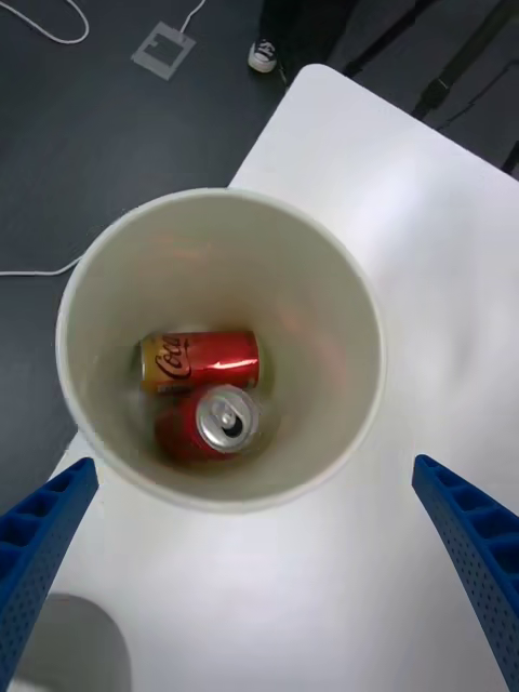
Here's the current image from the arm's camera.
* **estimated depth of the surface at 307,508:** 47.9 centimetres
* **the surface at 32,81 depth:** 143.7 centimetres
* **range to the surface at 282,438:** 39.7 centimetres
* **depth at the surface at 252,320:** 44.6 centimetres
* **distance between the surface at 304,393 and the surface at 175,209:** 20.3 centimetres
